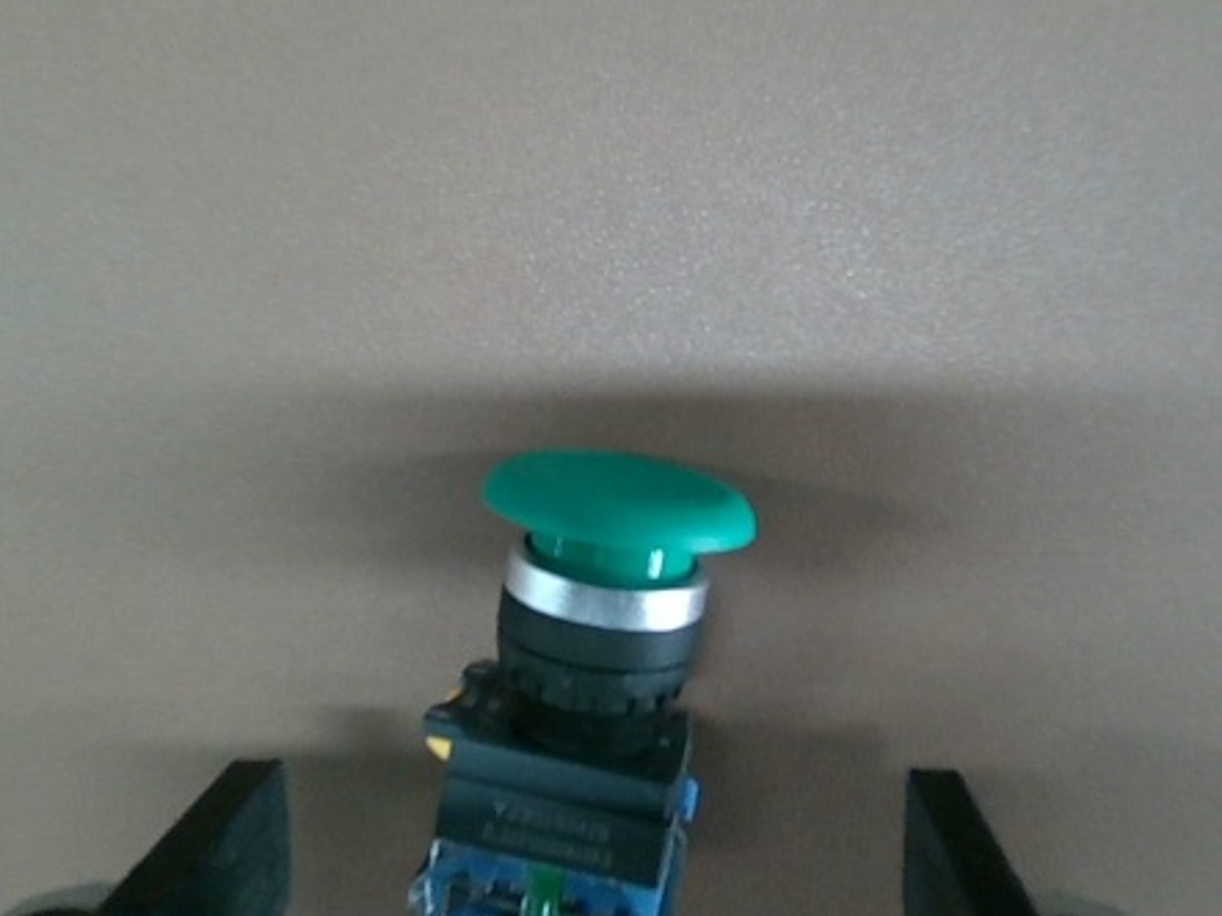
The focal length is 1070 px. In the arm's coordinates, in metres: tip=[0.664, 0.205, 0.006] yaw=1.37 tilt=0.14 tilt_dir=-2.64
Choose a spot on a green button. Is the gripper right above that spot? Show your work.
Green button: at (611, 520)
Going straight down, the gripper lands at: (607, 795)
Gap right in the picture: about 0.004 m
Gap up in the picture: about 0.045 m
Picture right, in the arm's axes = (cos(yaw), sin(yaw)) = (cos(1.37), sin(1.37)) = (0.199, 0.980)
Picture up, in the arm's axes = (-sin(yaw), cos(yaw)) = (-0.980, 0.199)
Move = gap right * picture right + gap up * picture up = 0.004 * (0.199, 0.980) + 0.045 * (-0.980, 0.199) = (-0.043, 0.013) m
New position = tip + move = (0.664, 0.205) + (-0.043, 0.013) = (0.621, 0.218) m
Distance to move = sqrt((-0.043)^2 + 0.013^2) = 0.045 m
Lined up (within 0.02 m)? 0.045 >= 0.02, so no
